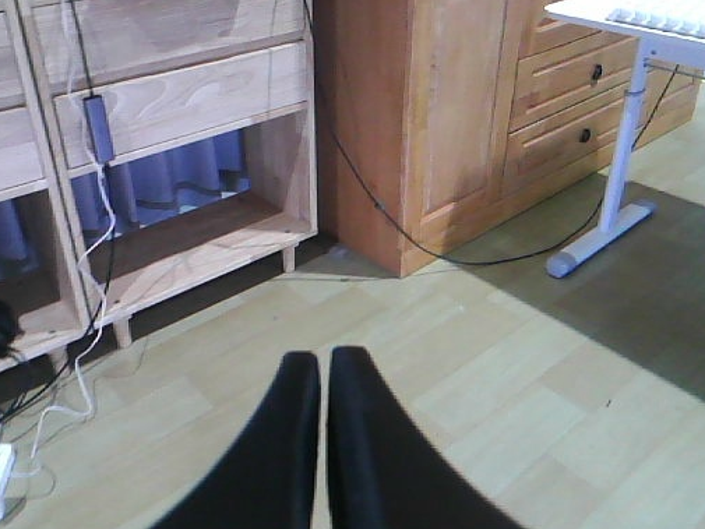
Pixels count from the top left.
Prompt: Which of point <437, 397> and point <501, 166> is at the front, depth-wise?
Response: I'd say point <437, 397>.

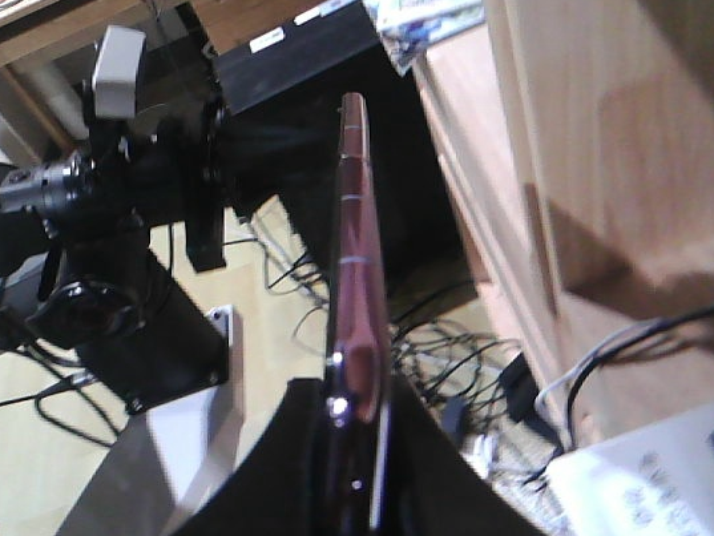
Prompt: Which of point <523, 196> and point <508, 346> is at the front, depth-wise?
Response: I'd say point <523, 196>.

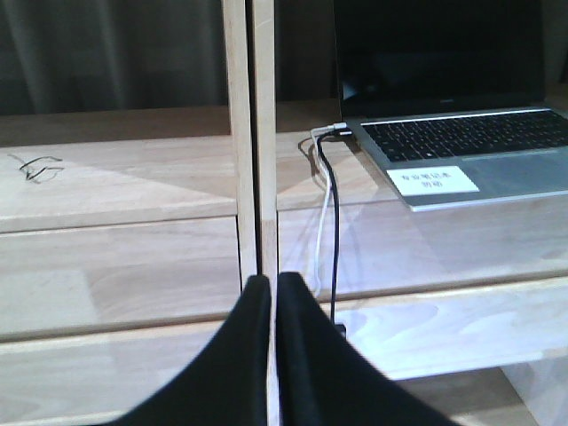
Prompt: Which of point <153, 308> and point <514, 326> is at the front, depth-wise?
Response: I'd say point <153, 308>.

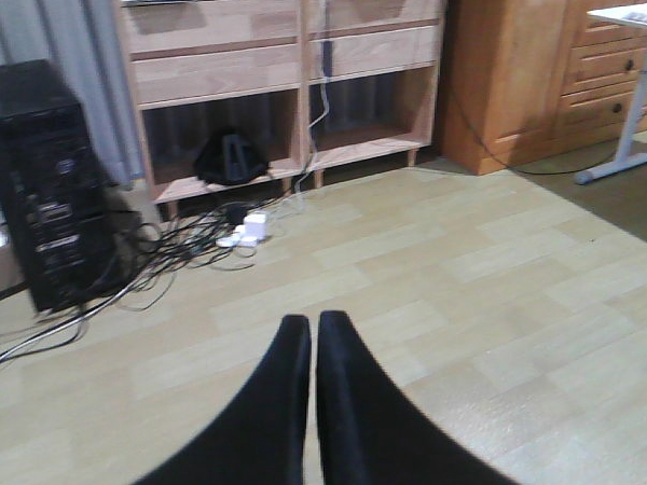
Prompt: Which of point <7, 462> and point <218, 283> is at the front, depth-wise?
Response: I'd say point <7, 462>.

